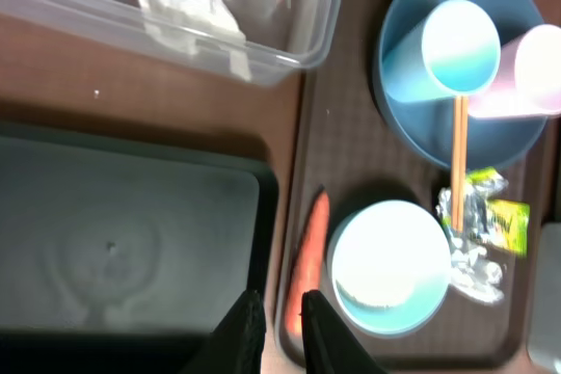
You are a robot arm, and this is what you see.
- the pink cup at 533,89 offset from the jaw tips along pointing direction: 241 mm
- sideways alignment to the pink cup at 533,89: Right by 231 mm
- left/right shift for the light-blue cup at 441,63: Right by 149 mm
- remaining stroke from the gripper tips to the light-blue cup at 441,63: 256 mm
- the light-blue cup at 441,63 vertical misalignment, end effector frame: Up by 39 mm
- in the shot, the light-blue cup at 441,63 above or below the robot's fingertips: Above
